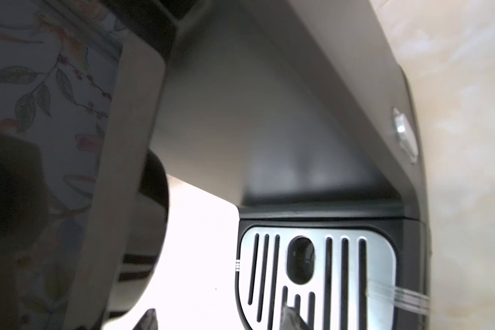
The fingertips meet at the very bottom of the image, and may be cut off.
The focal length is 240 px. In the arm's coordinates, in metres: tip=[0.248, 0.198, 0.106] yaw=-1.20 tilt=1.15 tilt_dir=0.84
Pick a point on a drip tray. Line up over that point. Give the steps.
Drip tray: at (317, 297)
Spot straight below the gripper: (315, 325)
Offset right in the picture ≈ 0.004 m
Offset up in the picture ≈ 0.013 m
Picture right, in the arm's axes = (cos(yaw), sin(yaw)) = (cos(-1.20), sin(-1.20)) = (0.362, -0.932)
Picture up, in the arm's axes = (-sin(yaw), cos(yaw)) = (0.932, 0.362)
Move = offset right × picture right + offset up × picture up = 0.004 × (0.362, -0.932) + 0.013 × (0.932, 0.362) = (0.014, 0.001) m
Goal = tip + move = (0.248, 0.198) + (0.014, 0.001) = (0.262, 0.199) m
Length of the move = √(0.014² + 0.001²) = 0.014 m
Lined up before moving (within 0.02 m)? 0.014 < 0.02, so yes
